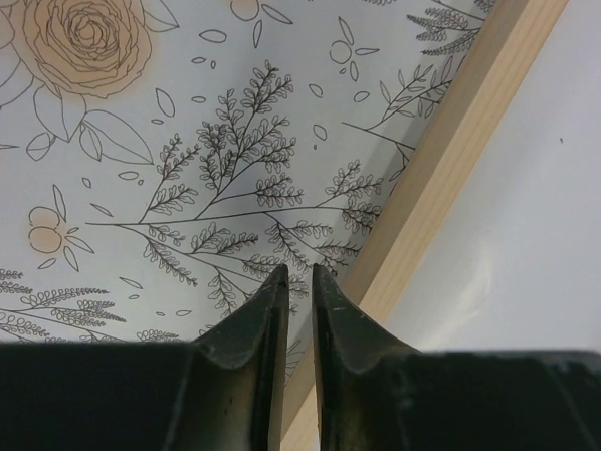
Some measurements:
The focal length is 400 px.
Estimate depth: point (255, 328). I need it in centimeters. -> 8.7
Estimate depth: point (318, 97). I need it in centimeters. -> 14.7
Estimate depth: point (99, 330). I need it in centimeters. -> 15.6
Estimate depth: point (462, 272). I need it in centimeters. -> 18.8
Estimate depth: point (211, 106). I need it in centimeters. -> 13.9
